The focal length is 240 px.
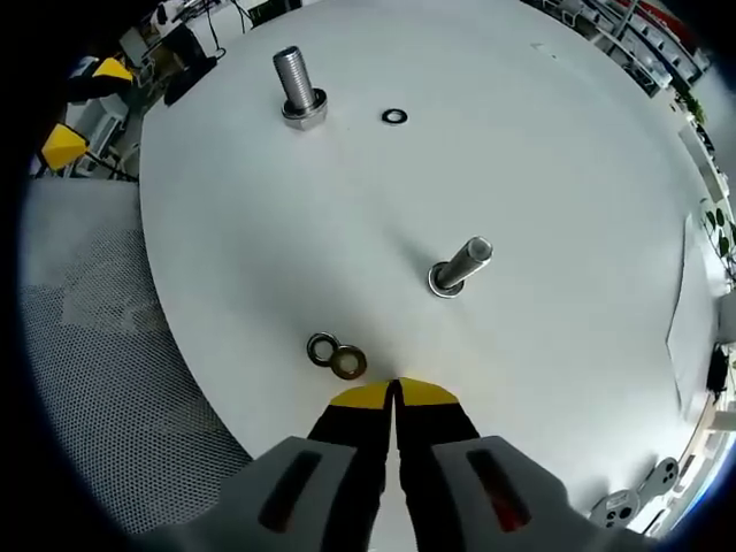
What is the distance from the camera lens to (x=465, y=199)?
0.465 ft

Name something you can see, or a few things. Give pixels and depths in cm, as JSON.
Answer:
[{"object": "thick stud", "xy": [297, 84], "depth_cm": 11.9}, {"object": "thin stud", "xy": [460, 266], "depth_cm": 8.6}, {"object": "lone washer", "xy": [395, 117], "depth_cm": 15.6}, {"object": "counter", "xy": [553, 150], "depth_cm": 15.1}]

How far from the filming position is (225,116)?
0.557 ft

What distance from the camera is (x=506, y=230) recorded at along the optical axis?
5.40 inches

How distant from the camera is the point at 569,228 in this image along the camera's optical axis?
137mm

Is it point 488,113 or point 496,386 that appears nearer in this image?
point 496,386

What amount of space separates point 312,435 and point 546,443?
158 mm

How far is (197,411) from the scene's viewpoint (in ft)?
0.420

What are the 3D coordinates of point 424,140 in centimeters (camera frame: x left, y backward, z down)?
(-2.8, -15.1, -9.4)

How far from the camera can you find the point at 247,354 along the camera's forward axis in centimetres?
12.7

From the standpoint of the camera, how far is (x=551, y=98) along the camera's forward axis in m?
0.167

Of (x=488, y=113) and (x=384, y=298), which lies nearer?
(x=384, y=298)

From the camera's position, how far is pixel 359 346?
0.417ft

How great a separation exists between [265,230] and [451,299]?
0.400 feet

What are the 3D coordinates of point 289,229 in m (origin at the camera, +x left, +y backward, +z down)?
(0.059, -0.141, -0.028)

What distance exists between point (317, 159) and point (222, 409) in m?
0.187

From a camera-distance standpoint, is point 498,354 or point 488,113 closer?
point 498,354

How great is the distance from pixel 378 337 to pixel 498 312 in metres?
0.070
